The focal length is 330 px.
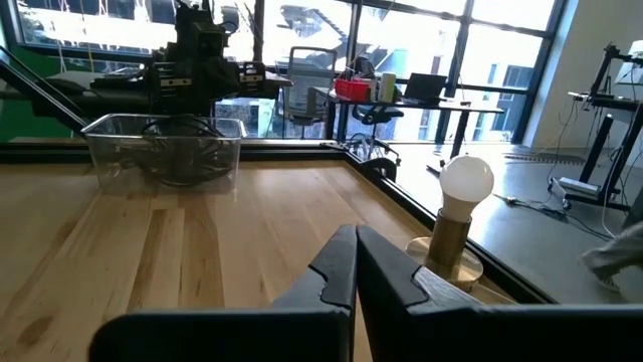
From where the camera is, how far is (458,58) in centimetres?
409.2

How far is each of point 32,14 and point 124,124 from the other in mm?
3186

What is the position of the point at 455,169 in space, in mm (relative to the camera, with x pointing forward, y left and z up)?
(372, -145, 13)

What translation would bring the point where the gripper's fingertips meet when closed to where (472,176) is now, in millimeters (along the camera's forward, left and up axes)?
(246, -148, 23)

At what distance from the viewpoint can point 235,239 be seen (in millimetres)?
437

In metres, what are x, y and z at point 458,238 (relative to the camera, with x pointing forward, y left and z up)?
(0.388, -0.155, -0.069)

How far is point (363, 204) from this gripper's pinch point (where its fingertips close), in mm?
478

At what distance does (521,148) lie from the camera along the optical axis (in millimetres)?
5004

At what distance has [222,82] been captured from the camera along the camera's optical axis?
0.50 metres

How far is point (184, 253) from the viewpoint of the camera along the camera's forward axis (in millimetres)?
395

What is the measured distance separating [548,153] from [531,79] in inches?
43.78

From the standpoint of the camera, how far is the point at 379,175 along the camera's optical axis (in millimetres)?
689

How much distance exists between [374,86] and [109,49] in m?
2.39

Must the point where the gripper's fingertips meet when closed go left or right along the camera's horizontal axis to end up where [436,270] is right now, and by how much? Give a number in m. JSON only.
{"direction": "right", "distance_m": 0.120}

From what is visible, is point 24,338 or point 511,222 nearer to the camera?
point 24,338

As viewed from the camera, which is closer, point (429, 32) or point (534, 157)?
point (429, 32)

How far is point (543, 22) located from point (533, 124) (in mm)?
1395

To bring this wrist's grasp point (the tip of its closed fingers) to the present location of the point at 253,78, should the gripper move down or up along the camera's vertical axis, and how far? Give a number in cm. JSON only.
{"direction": "up", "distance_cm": 19.8}

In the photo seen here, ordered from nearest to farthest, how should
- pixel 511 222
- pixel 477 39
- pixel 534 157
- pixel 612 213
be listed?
1. pixel 511 222
2. pixel 612 213
3. pixel 477 39
4. pixel 534 157

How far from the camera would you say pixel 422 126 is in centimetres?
421.4

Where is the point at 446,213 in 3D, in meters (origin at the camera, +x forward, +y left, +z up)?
(0.384, -0.139, -0.039)

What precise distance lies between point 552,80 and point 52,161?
18.203 ft

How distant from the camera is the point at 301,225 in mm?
491

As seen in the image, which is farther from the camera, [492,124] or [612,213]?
[492,124]

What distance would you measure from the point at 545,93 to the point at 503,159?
132.2cm

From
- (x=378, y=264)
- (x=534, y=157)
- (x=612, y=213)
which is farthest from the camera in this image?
(x=534, y=157)

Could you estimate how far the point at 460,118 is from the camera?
10.466 ft
